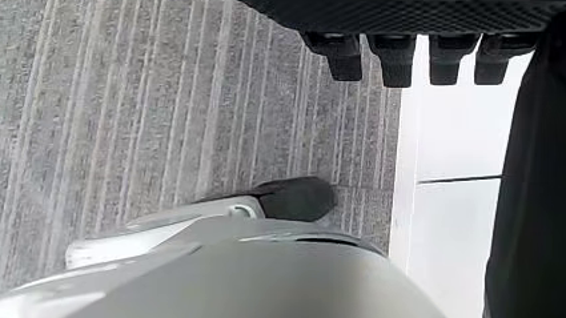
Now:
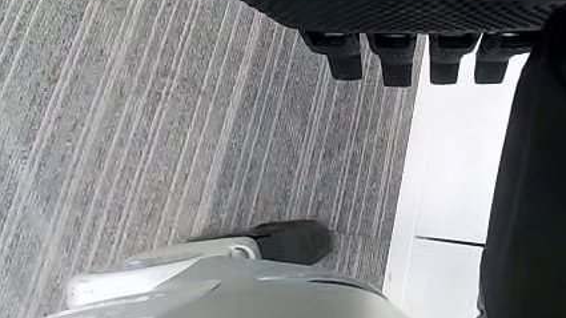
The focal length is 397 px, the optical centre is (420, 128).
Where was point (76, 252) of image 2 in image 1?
[81, 225]
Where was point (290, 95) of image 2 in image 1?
[277, 52]
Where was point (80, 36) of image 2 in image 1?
[50, 7]
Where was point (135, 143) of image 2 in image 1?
[124, 112]
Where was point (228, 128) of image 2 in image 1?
[217, 91]
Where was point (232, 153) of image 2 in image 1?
[224, 116]
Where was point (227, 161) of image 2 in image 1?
[220, 125]
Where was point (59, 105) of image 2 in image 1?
[40, 81]
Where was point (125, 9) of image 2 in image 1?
out of view
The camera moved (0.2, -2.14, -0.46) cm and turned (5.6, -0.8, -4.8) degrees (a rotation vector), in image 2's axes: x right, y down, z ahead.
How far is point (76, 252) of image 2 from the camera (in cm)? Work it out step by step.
Same point in image 1: (81, 225)
Lens distortion: small
Without the rotation = (81, 225) rotated by (-5.6, 0.8, 4.8) degrees = (73, 236)
Shift in y = 236 - 252 = -16 px
Pixels from centre = 236 - 128 = 108 px
Depth = (focal length · move down - pixels from centre · move ahead) / shift = (397 · (-2.14) - 108 · (-0.46)) / (-16) = (-849.58 - (-49.68)) / (-16) = -799.9 / (-16) = 50.0 cm
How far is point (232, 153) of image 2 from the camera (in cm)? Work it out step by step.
Same point in image 1: (224, 116)
Lens distortion: small
Without the rotation = (224, 116) rotated by (-5.6, 0.8, 4.8) degrees = (231, 139)
Shift in y = 139 - 153 = -14 px
Pixels from centre = 139 - 128 = 11 px
Depth = (focal length · move down - pixels from centre · move ahead) / shift = (397 · (-2.14) - 11 · (-0.46)) / (-14) = (-849.58 - (-5.06)) / (-14) = -844.52 / (-14) = 60.3 cm
